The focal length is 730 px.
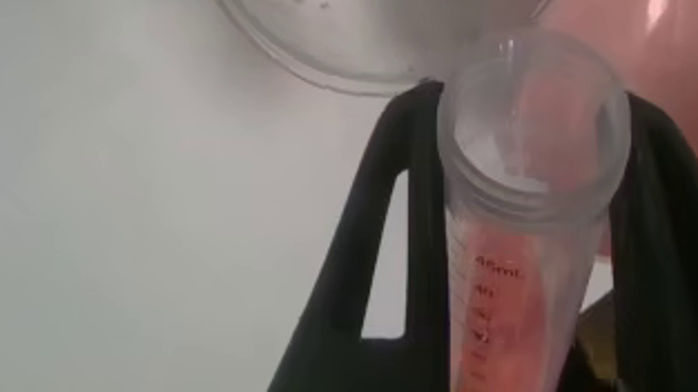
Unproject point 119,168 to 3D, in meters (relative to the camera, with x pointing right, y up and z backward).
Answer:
(-0.072, 0.010, -0.247)

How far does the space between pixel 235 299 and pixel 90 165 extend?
0.080 metres

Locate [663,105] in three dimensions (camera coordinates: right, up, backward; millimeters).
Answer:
(132, 38, -287)

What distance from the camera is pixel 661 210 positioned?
9.3cm

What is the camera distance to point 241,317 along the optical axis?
29.9 cm

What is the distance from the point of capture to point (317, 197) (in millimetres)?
280

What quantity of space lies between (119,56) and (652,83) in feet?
0.663

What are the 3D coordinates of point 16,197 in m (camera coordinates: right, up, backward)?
(-0.100, 0.000, -0.241)

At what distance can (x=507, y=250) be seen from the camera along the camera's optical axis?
0.370ft

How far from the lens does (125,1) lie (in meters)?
0.219

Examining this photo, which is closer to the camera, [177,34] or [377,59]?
[177,34]

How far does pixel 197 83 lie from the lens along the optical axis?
0.788 ft

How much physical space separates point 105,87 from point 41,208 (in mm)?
45

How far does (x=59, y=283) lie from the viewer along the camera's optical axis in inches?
10.32

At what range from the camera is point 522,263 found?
11.4 centimetres

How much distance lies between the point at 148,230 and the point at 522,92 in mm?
182

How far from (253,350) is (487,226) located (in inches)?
8.56

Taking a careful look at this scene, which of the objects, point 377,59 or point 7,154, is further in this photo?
point 377,59

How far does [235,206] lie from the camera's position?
0.270 metres

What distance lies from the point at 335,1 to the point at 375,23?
17 millimetres
